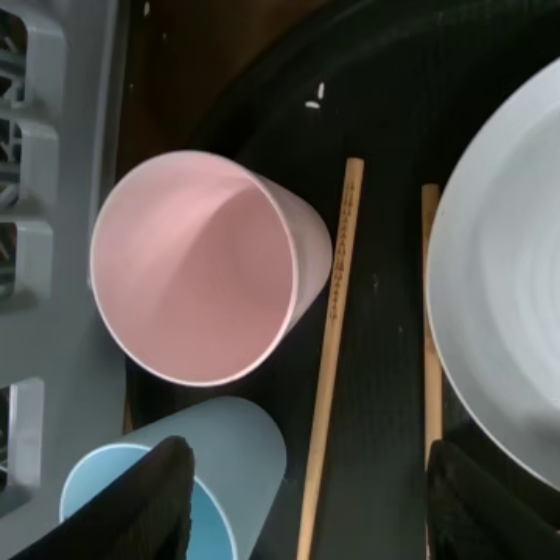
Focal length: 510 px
- quick check: the cup at pixel (210, 241) left or right of the tool tip
= left
- quick check: the round black tray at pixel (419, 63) left or right of the tool tip
= right
- Tell me whether the jaws would still fall short of the round black tray once pushed 34 cm along their axis. True or false?
= False.
- gripper pushed 10 cm where it points... still short of the cup at pixel (210, 241)? True or false?
= True.
